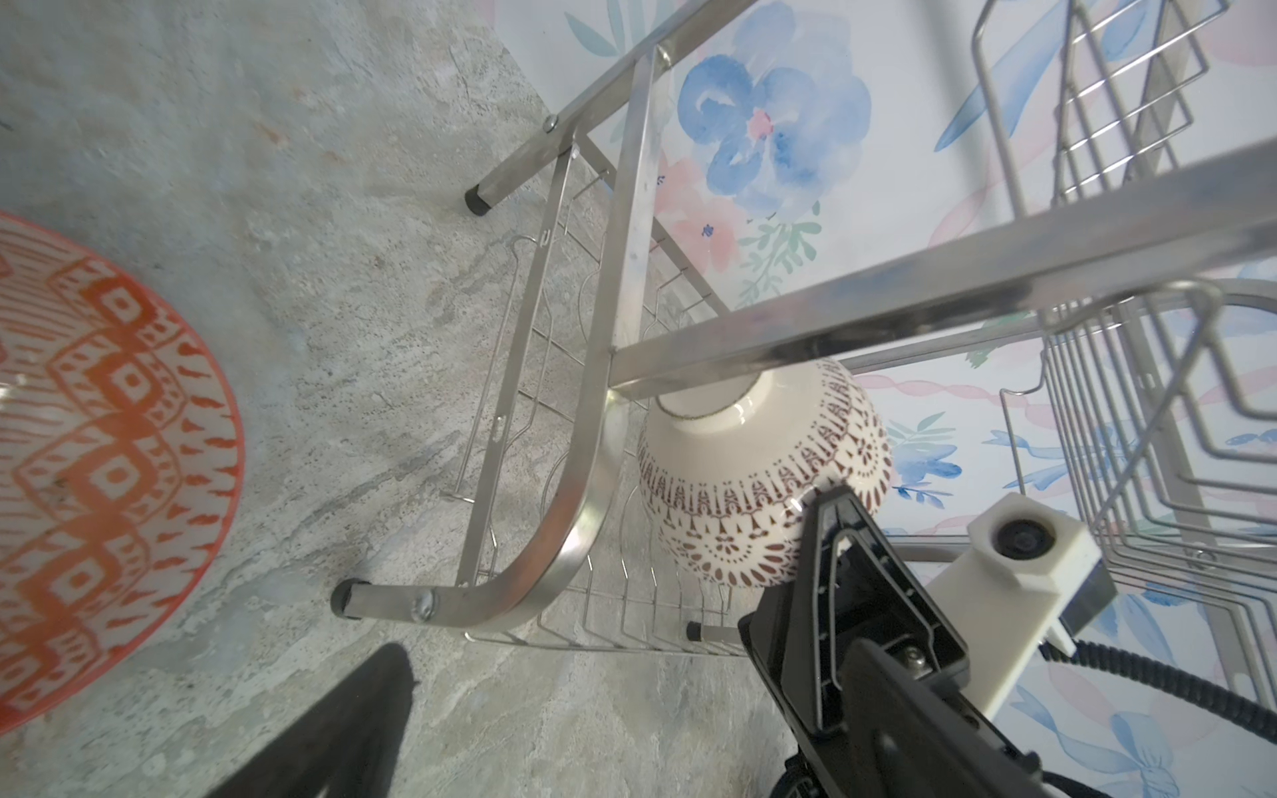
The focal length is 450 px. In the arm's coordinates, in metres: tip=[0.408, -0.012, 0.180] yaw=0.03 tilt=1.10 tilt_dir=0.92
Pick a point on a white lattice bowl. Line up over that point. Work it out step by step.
White lattice bowl: at (747, 484)
Spot straight below the gripper: (318, 613)
Gap right in the image ≈ 0.072 m
Gap up in the image ≈ 0.045 m
Image right, in the arm's axes = (cos(yaw), sin(yaw)) = (cos(0.03), sin(0.03)) = (1.000, 0.030)
Image up, in the arm's axes = (-sin(yaw), cos(yaw)) = (-0.030, 1.000)
Move = gap right × image right + gap up × image up = 0.072 × (1.000, 0.030) + 0.045 × (-0.030, 1.000) = (0.071, 0.047) m
Target = tip + move = (0.408, -0.012) + (0.071, 0.047) = (0.479, 0.035) m
Distance to move = √(0.071² + 0.047²) = 0.085 m
Lined up before the move (within 0.02 m)? 0.085 ≥ 0.02, so no
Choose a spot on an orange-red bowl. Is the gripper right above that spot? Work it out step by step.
Orange-red bowl: at (104, 449)
Spot straight below the gripper: (318, 613)
Gap right in the image ≈ -0.075 m
Gap up in the image ≈ 0.053 m
Image right, in the arm's axes = (cos(yaw), sin(yaw)) = (cos(0.03), sin(0.03)) = (1.000, 0.030)
Image up, in the arm's axes = (-sin(yaw), cos(yaw)) = (-0.030, 1.000)
Move = gap right × image right + gap up × image up = -0.075 × (1.000, 0.030) + 0.053 × (-0.030, 1.000) = (-0.077, 0.051) m
Target = tip + move = (0.408, -0.012) + (-0.077, 0.051) = (0.331, 0.039) m
Distance to move = √((-0.077)² + 0.051²) = 0.092 m
Lined up (within 0.02 m)? 0.092 ≥ 0.02, so no
